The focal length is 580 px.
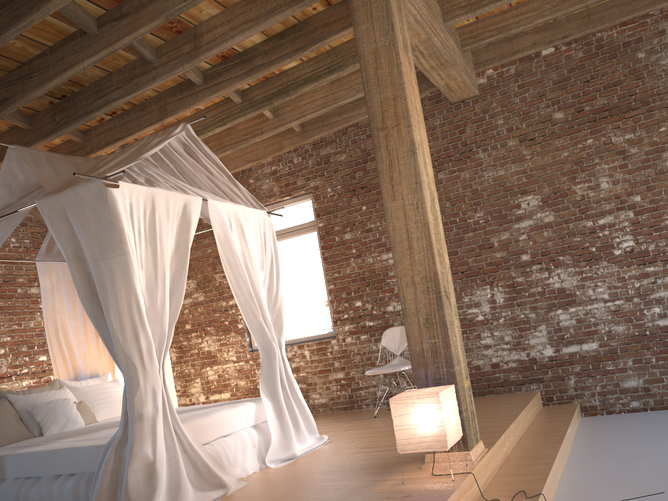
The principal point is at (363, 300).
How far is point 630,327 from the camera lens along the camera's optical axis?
18.1 feet

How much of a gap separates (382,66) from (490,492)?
274 centimetres

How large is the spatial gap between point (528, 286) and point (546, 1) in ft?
8.69

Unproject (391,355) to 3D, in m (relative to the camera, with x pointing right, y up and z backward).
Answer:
(0.33, -0.63, -6.56)

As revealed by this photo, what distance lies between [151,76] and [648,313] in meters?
4.96

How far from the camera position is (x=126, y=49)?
15.5 feet

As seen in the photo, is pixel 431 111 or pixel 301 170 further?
pixel 301 170

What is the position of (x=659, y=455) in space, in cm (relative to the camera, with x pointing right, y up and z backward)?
(209, -109, -403)

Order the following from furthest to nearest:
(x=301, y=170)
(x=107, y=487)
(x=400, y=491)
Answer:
(x=301, y=170) > (x=107, y=487) > (x=400, y=491)

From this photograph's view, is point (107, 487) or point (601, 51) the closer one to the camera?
point (107, 487)

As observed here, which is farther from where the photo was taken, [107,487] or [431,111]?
[431,111]

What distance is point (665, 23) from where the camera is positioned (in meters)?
5.34

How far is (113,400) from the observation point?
5574 millimetres

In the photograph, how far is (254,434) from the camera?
14.9 feet

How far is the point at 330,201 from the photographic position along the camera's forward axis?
270 inches

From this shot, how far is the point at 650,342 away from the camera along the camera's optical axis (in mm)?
5450

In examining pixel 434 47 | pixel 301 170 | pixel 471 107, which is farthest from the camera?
pixel 301 170

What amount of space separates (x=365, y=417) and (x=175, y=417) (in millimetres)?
2779

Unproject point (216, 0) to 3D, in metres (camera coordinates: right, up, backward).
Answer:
(-1.12, 2.28, -4.37)

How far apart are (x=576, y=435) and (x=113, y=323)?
385 cm

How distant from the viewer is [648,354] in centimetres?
546

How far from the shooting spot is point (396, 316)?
6.53m

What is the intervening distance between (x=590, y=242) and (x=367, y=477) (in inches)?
136
